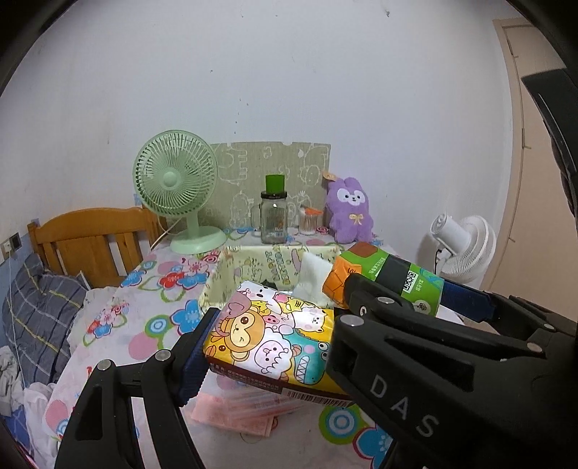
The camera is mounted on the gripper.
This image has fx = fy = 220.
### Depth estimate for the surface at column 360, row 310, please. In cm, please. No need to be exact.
Its depth is about 9 centimetres.

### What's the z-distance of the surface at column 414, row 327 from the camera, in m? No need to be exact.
It's roughly 0.06 metres from the lens.

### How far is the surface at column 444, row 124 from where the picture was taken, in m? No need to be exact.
0.63 metres, roughly.

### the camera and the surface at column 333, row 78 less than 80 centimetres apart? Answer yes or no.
yes

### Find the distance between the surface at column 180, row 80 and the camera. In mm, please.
Maybe 484 millimetres.

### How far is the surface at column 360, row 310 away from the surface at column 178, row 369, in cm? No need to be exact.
Estimated: 8 centimetres.

